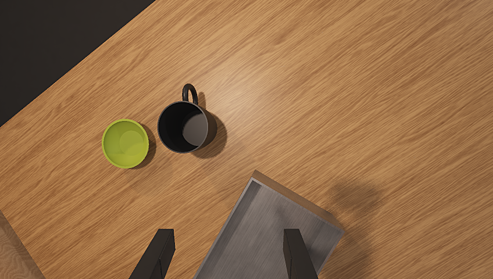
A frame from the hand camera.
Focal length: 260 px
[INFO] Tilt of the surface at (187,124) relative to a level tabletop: 0°
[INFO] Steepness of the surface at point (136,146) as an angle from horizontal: 0°
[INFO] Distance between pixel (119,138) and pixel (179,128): 0.128m
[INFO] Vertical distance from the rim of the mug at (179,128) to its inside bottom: 0.091m
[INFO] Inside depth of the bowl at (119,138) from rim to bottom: 0.023m
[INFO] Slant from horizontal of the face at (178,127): 83°
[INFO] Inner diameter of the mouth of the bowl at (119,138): 0.087m
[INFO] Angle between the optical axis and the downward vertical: 6°
